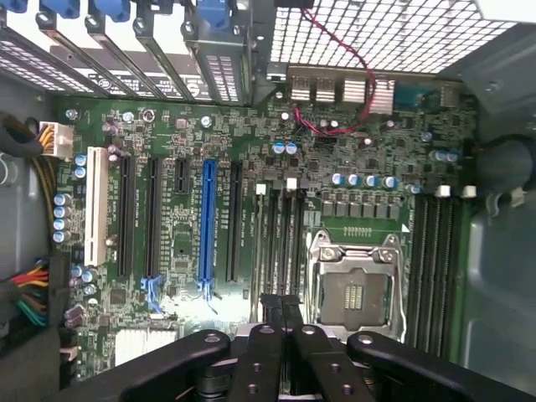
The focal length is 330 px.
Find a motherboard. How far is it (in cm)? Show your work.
Pixel: (199, 209)
Endpoints: (54, 238), (419, 235)
Apparent size = sqrt((419 - 54)^2 + (238 - 235)^2) = 365 px
True size ≈ 27.6 cm
Distance from the camera = focal length * true size / apparent size = 330 * 27.6 / 365 = 25.0 cm
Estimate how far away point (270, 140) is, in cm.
25.2
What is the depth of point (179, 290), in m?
0.254
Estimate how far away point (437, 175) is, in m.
0.259
